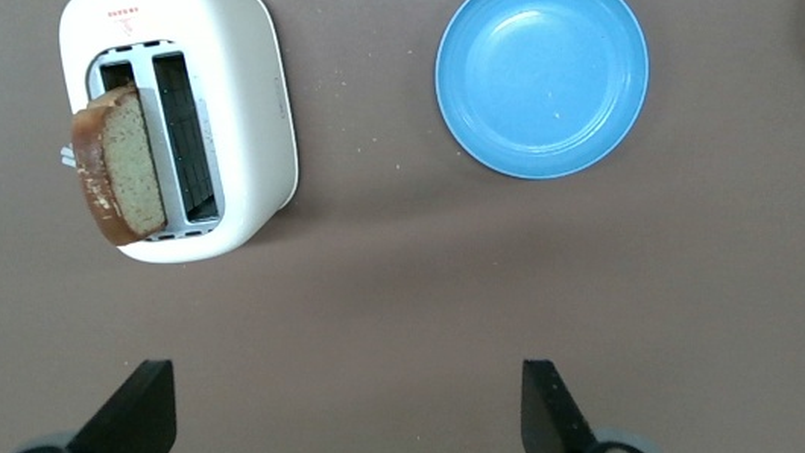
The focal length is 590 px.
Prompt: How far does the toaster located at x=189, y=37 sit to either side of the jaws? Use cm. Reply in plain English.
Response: I'd say 13.6 cm left.

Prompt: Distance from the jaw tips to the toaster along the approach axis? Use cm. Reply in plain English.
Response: Something like 27.7 cm.

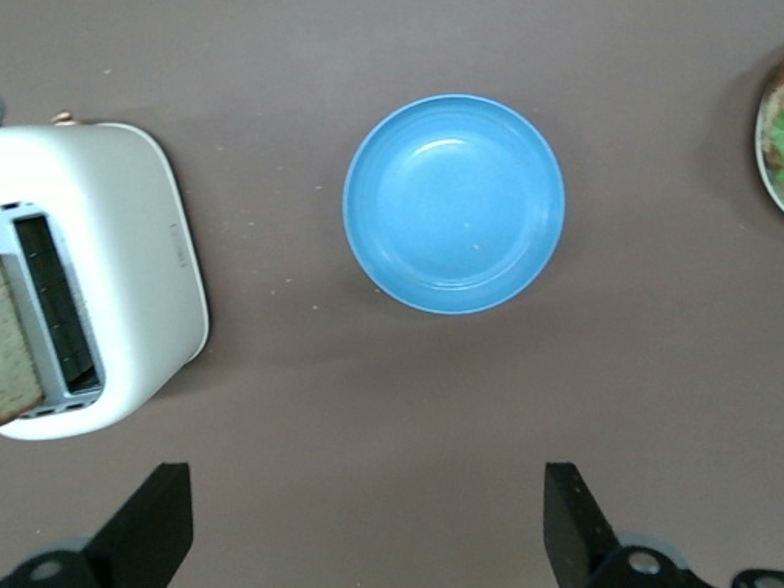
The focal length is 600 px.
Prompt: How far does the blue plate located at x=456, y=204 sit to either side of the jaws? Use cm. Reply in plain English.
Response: I'd say 5.4 cm right.

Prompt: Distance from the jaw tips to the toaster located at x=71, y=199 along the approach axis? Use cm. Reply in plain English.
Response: Something like 24.3 cm.

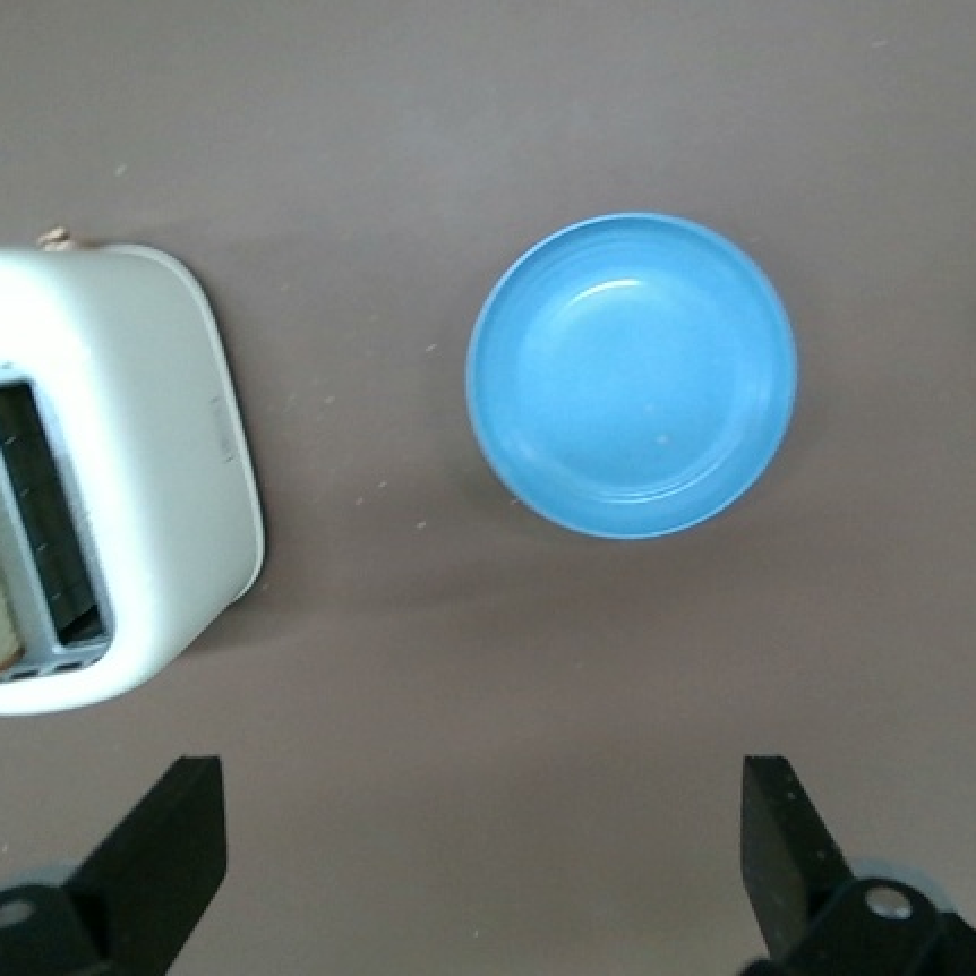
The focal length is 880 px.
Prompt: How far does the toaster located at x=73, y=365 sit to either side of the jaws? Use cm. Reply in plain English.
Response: I'd say 20.3 cm left.

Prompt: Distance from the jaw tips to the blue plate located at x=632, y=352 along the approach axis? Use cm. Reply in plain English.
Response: Something like 39.3 cm.

